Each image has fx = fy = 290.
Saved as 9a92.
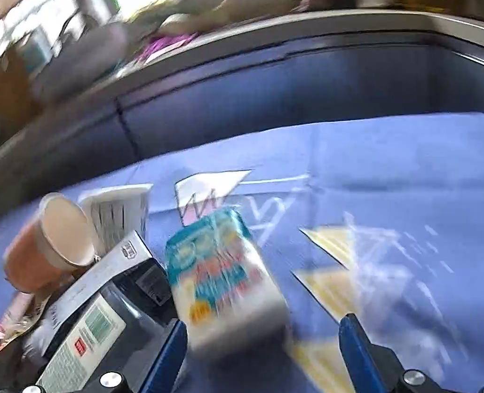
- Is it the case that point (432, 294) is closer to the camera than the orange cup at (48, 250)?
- yep
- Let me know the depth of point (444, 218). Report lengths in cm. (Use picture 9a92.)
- 17.3 centimeters
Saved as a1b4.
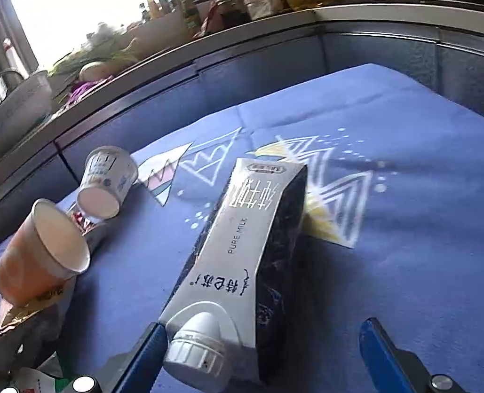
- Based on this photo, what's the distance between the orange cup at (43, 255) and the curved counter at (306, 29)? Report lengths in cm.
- 79.6 centimeters
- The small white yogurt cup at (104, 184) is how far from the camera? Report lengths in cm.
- 27.4 centimeters
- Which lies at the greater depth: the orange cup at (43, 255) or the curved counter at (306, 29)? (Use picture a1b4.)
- the curved counter
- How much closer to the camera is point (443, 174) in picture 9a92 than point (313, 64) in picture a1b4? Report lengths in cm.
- 55.1 centimeters
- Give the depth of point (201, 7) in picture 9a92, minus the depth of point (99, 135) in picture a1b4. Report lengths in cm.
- 23.2 centimeters
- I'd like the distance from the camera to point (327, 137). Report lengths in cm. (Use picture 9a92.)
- 29.9 centimeters
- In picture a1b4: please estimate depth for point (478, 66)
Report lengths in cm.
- 35.4 centimeters
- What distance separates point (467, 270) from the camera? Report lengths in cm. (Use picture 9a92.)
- 13.7 centimeters
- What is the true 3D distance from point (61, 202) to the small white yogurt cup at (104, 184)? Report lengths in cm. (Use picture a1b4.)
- 23.0 centimeters
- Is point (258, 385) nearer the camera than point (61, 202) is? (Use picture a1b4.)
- yep
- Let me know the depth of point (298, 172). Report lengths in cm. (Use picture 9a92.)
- 25.7 centimeters
